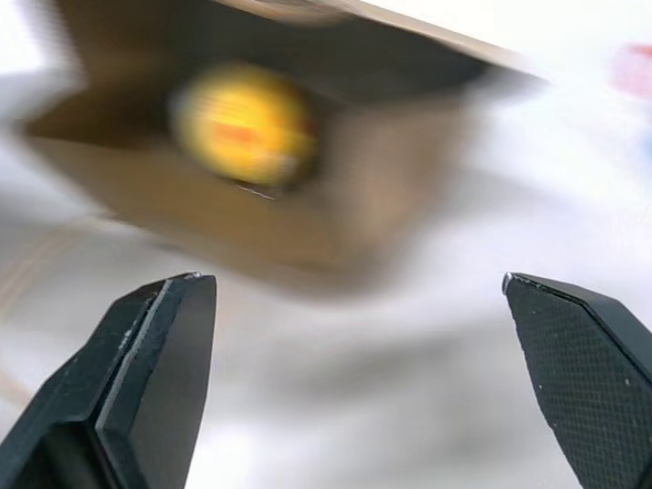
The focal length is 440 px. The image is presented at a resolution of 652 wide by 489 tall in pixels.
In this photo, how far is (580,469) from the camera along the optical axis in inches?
3.01

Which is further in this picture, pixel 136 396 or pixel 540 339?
pixel 540 339

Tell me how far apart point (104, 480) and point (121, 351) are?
0.017m

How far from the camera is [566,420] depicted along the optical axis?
0.265 ft

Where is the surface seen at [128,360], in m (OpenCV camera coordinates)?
(-0.029, 0.017, 0.063)

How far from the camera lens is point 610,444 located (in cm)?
6.9

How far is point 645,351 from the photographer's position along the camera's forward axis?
0.219 ft

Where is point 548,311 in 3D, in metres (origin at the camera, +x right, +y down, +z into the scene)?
(0.044, 0.013, 0.086)

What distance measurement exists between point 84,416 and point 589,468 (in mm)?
80

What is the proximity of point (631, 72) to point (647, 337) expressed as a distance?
1.291ft

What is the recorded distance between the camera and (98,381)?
59 millimetres

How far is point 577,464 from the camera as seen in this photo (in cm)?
7.8

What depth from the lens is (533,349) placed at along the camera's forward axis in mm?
93

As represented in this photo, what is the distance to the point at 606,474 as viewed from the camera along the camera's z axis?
0.070m

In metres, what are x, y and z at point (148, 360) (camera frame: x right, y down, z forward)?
(-0.026, 0.017, 0.063)

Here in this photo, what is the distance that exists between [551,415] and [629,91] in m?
0.366

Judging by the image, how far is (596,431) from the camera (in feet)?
0.236

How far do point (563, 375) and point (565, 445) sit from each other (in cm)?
1.3
